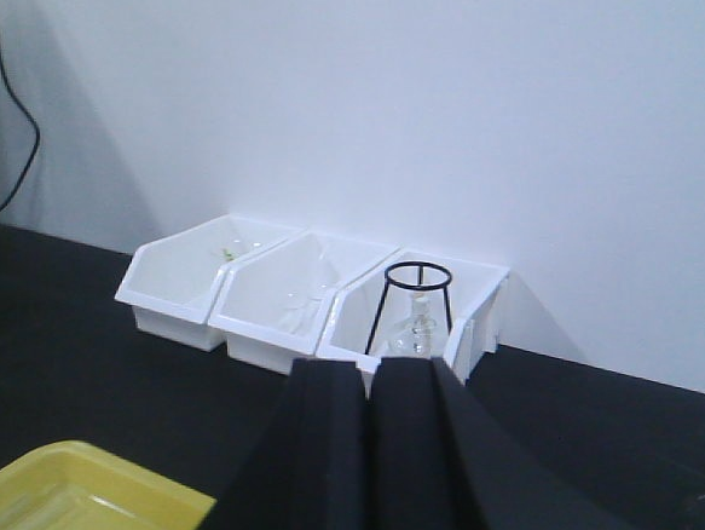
1. Estimate the camera's range to pixel <484, 449>.
Depth: 8.6 centimetres.
2. Compute the depth of pixel <674, 98> in camera coordinates.
Maybe 63.6 centimetres.
3. Which has the larger depth value, pixel <688, 315> or pixel <161, 28>?
Pixel <161, 28> is more distant.
4. camera to pixel <608, 65> distance pls
Maybe 65.6 centimetres.
5. How far back from the lens is pixel <296, 511>?
7.5 centimetres or so.
6. At what distance from the camera does pixel <137, 461> appear?
60.1 centimetres from the camera.
7. how far is pixel <674, 98> from pixel <137, 461> in real life
Around 67.0 centimetres, point to point.
